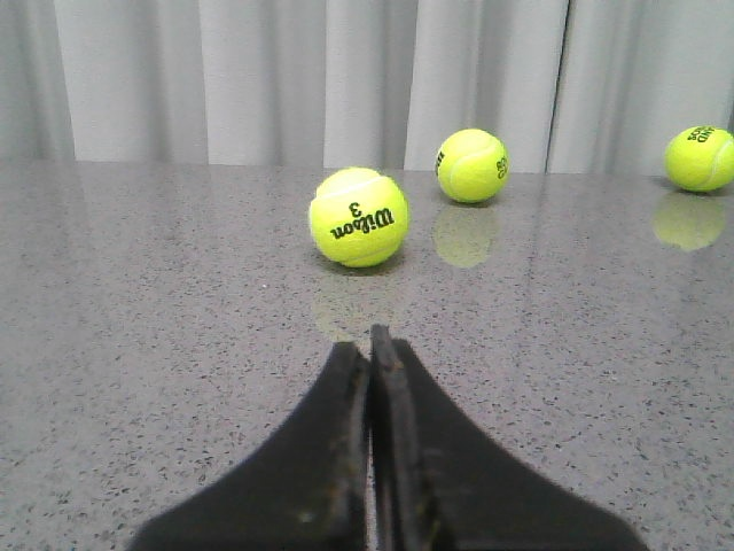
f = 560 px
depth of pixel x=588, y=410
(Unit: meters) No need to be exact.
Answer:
0.26
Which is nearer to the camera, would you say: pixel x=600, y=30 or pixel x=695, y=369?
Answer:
pixel x=695, y=369
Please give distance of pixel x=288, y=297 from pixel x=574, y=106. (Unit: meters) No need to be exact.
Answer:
0.43
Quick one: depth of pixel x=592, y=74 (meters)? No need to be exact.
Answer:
0.62
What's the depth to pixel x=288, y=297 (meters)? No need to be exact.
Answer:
0.36
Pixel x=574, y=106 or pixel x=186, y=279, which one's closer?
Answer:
pixel x=186, y=279
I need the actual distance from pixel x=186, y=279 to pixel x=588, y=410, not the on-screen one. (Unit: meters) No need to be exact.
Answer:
0.27
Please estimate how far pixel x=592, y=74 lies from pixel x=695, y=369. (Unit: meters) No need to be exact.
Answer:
0.42
